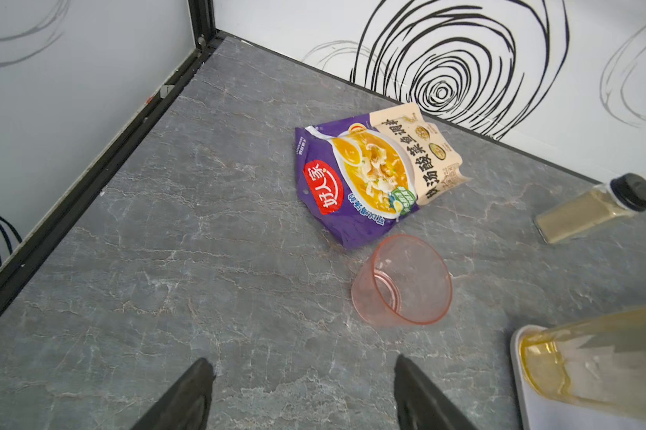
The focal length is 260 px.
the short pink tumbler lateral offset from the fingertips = Right 4.4 inches.
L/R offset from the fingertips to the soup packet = Right 4.0 inches.
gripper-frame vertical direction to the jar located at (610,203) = Down.
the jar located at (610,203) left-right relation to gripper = Right.
